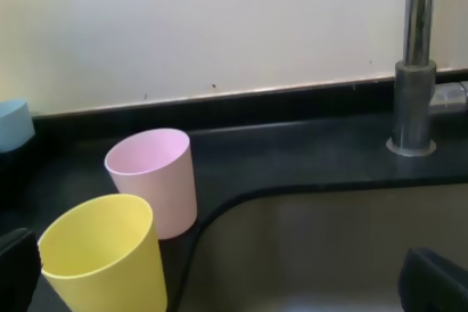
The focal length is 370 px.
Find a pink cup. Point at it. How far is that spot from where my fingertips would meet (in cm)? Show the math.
Where the fingertips would meet: at (220, 242), depth ≈ 9.9 cm
Pink cup: at (155, 180), depth ≈ 30.5 cm
Ahead = object depth - fingertip depth = 30.5 - 9.9 = 20.6 cm
Right of the fingertips ≈ -5.2 cm
Down from the fingertips ≈ 1.3 cm
Total distance = √(ahead² + right² + down²) = √(20.6² + (-5.2)² + 1.3²) = 21.3 cm
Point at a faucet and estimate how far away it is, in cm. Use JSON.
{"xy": [413, 33], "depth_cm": 35.0}
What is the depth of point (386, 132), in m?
0.44
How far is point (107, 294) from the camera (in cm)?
22.0
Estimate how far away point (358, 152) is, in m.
0.41
